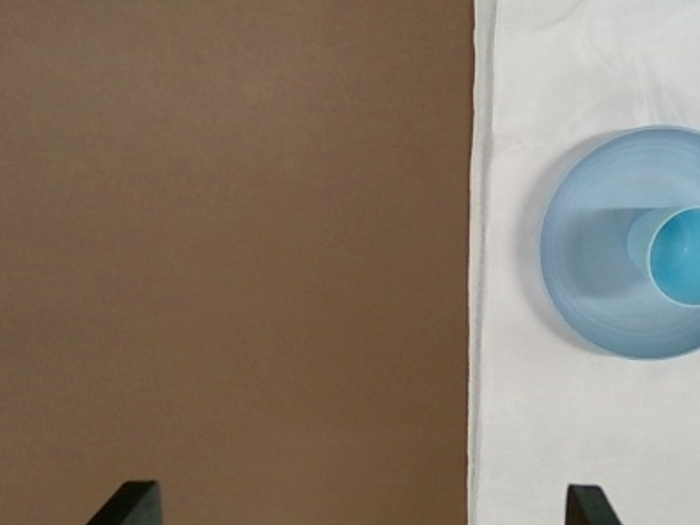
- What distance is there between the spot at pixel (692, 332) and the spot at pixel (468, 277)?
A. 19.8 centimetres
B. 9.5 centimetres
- A
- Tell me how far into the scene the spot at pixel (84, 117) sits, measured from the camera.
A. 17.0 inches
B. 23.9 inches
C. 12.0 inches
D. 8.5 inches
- B
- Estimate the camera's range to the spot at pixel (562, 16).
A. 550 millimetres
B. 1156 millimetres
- A
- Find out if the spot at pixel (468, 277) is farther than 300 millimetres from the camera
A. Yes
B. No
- A
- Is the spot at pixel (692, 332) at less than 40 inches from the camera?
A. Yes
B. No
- A
